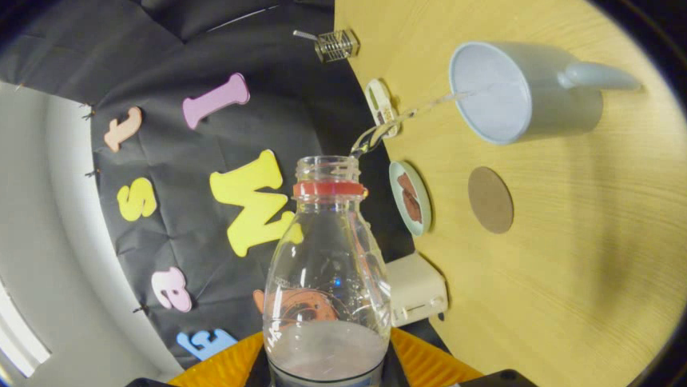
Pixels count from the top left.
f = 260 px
**Question:** Say how far the bottle at x=327, y=305 is from the coaster at x=490, y=199. (in millimetres) Leave out the unit.
**Answer:** 294

**Question:** From the camera's viewpoint, is the bottle at x=327, y=305 closer in than the coaster at x=490, y=199? Reply YES or NO.
**Answer:** YES

**Question:** I want the one farther from the camera, point x=429, y=103 or point x=196, y=249.
**Answer:** point x=196, y=249

